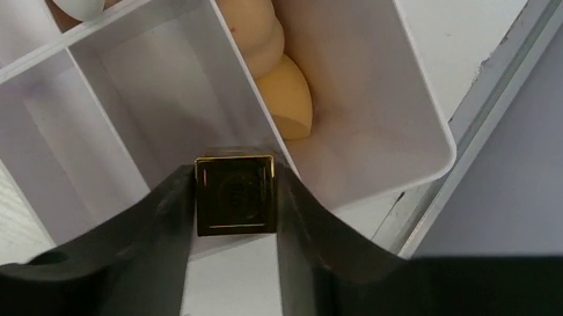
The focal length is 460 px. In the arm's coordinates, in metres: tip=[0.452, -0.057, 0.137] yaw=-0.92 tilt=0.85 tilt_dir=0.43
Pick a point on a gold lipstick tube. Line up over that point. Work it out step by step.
Gold lipstick tube: pixel (238, 198)
Going straight down, the gripper lands at: (234, 175)
Error right in the picture ~ -0.002 m
Error up in the picture ~ -0.005 m
Picture right, in the arm's axes = (cos(yaw), sin(yaw)) = (cos(-0.92), sin(-0.92)) = (0.606, -0.796)
Picture up, in the arm's axes = (-sin(yaw), cos(yaw)) = (0.796, 0.606)
Move = error right * picture right + error up * picture up = -0.002 * (0.606, -0.796) + (-0.005) * (0.796, 0.606) = (-0.005, -0.001) m
Goal = tip + move = (0.452, -0.057) + (-0.005, -0.001) = (0.447, -0.058) m
Distance to move = sqrt((-0.005)**2 + (-0.001)**2) = 0.005 m
Lined up to begin with (within 0.02 m)? 0.005 < 0.02, so yes
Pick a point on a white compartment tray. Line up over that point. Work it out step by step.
White compartment tray: pixel (384, 14)
Going straight down, the gripper lands at: (234, 175)
Error right in the picture ~ 0.047 m
Error up in the picture ~ 0.053 m
Picture right, in the arm's axes = (cos(yaw), sin(yaw)) = (cos(-0.92), sin(-0.92)) = (0.606, -0.796)
Picture up, in the arm's axes = (-sin(yaw), cos(yaw)) = (0.796, 0.606)
Move = error right * picture right + error up * picture up = 0.047 * (0.606, -0.796) + 0.053 * (0.796, 0.606) = (0.071, -0.005) m
Goal = tip + move = (0.452, -0.057) + (0.071, -0.005) = (0.523, -0.062) m
Distance to move = sqrt(0.071**2 + (-0.005)**2) = 0.071 m
Lined up to begin with (within 0.02 m)? 0.071 >= 0.02, so no
